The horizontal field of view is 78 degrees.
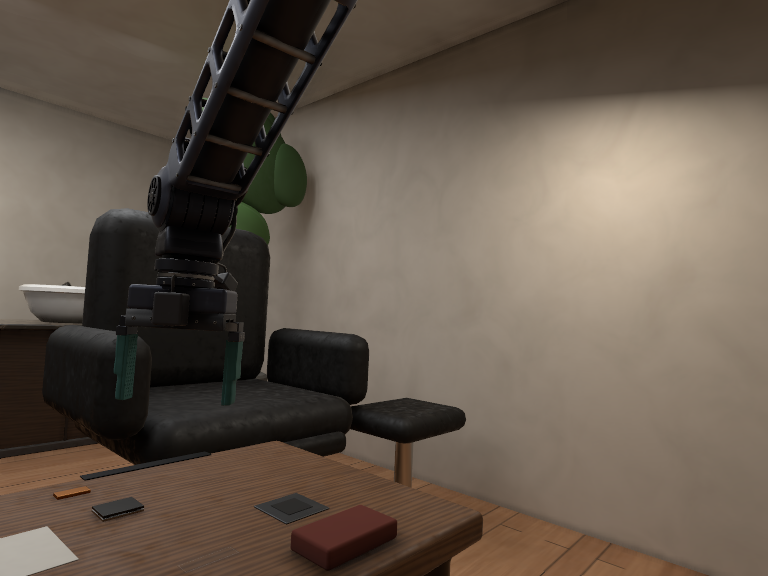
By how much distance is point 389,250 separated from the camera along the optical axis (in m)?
3.73

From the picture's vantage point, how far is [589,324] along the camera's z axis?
268.8 centimetres

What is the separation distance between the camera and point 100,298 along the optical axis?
224.3 centimetres

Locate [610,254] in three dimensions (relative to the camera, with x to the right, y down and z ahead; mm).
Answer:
(1258, -186, 2641)

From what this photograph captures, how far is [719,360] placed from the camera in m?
2.28

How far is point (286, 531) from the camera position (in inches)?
28.02

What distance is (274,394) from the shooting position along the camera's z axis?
236.9cm

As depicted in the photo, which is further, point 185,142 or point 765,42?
point 765,42

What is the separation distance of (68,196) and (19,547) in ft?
17.35

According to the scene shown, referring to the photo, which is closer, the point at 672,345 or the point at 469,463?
the point at 672,345

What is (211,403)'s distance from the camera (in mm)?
2073

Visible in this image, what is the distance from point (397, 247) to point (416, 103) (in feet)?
3.66

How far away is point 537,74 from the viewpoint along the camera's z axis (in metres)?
3.01

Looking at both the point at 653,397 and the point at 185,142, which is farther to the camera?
the point at 653,397

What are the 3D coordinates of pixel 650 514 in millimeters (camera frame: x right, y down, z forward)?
(1356, 1153, 2420)

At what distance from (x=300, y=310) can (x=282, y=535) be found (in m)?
3.75

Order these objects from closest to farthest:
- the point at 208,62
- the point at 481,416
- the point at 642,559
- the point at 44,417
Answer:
the point at 208,62
the point at 642,559
the point at 481,416
the point at 44,417

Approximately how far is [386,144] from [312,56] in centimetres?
354.0

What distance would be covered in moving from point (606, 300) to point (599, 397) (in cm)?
53.7

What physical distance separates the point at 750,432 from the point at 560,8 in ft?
8.46

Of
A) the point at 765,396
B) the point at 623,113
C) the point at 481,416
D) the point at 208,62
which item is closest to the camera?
the point at 208,62

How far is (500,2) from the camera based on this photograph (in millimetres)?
2966

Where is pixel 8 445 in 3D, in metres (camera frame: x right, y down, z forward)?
(-2.715, 1.139, 3.439)
